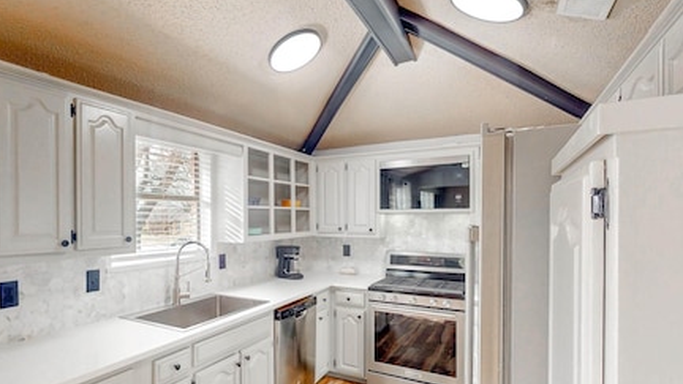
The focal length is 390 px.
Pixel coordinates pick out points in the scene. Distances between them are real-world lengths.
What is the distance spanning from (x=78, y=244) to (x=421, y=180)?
107 inches

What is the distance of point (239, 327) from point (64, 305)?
0.95 metres

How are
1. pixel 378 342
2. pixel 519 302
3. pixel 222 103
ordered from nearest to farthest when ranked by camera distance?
pixel 519 302 < pixel 222 103 < pixel 378 342

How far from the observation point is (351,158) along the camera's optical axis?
3.78 m

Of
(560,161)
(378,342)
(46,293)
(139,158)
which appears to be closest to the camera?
(560,161)

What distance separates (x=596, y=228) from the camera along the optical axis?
0.63 meters

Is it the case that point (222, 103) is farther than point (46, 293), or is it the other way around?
point (222, 103)

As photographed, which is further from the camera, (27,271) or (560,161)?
(27,271)

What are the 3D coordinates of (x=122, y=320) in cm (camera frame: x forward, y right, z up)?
(197, -125, -73)

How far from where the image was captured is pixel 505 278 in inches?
56.9

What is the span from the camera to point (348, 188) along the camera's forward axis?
377cm

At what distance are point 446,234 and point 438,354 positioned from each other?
42.7 inches

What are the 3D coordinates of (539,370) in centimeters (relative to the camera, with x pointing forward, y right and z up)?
(139, 65, -61)

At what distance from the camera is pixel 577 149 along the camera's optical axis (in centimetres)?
77

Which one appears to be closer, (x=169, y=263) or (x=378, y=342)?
(x=169, y=263)

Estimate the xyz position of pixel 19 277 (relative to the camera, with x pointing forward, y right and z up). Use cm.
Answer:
(157, -152, -40)

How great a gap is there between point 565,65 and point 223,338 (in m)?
2.42

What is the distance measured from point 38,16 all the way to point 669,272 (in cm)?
210

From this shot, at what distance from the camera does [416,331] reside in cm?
309

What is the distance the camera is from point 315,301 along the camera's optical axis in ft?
10.1

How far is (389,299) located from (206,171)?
5.81ft

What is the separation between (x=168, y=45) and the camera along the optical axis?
195cm

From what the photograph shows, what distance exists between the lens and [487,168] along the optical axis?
1474 millimetres
